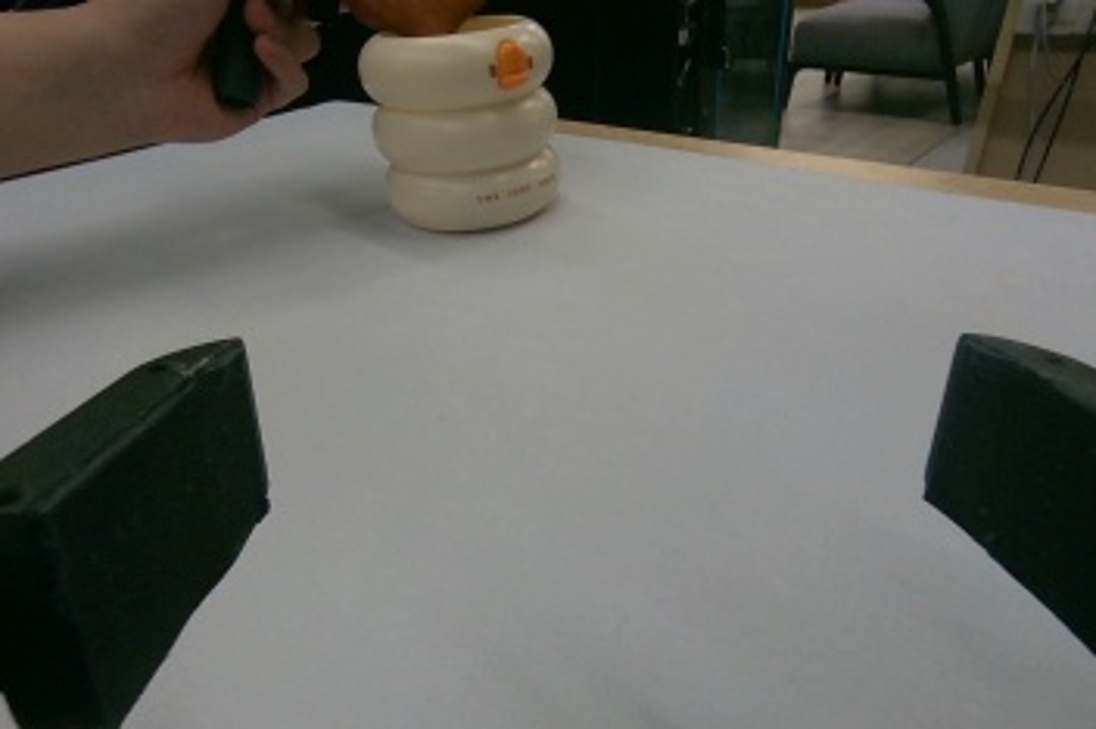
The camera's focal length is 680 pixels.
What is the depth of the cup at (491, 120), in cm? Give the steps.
Real size ≈ 10.1 cm
Edge pixels: (375, 142), (556, 108)
Apparent size = √((556 - 375)² + (142 - 108)²) = 184 px
Distance from the camera = focal length · real size / apparent size = 680 · 10.1 / 184 = 37.3 cm
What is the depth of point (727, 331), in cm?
27.1
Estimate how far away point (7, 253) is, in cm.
41.2
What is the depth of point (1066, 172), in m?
1.23
